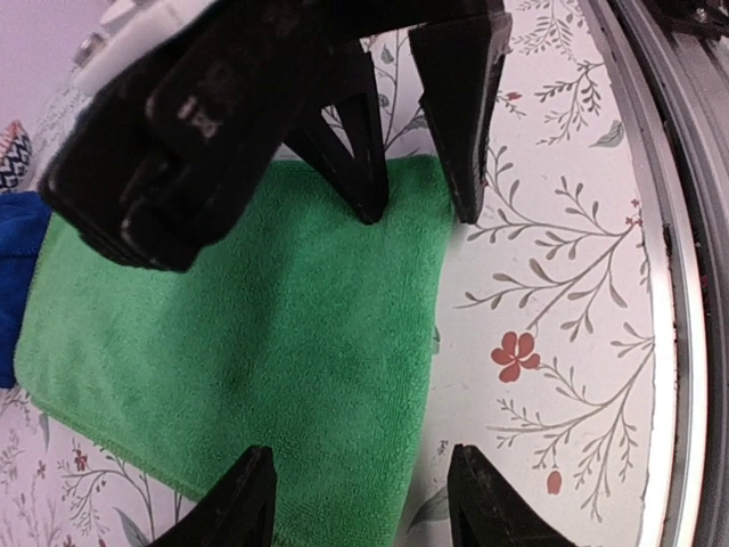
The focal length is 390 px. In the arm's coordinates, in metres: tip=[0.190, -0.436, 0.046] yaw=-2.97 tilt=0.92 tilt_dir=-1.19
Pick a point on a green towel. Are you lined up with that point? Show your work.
Green towel: pixel (289, 344)
Spot straight below the gripper: (382, 460)
Offset right in the picture ≈ -0.035 m
Offset up in the picture ≈ 0.043 m
Picture right, in the arm's axes = (cos(yaw), sin(yaw)) = (cos(-2.97), sin(-2.97)) = (-0.985, -0.171)
Picture up, in the arm's axes = (-sin(yaw), cos(yaw)) = (0.171, -0.985)
Move = offset right · picture right + offset up · picture up = -0.035 · (-0.985, -0.171) + 0.043 · (0.171, -0.985) = (0.042, -0.036) m
New position = tip + move = (0.190, -0.436) + (0.042, -0.036) = (0.232, -0.472) m
Distance to move = √(0.042² + (-0.036)²) = 0.055 m
Lined up (within 0.02 m)? 0.055 ≥ 0.02, so no
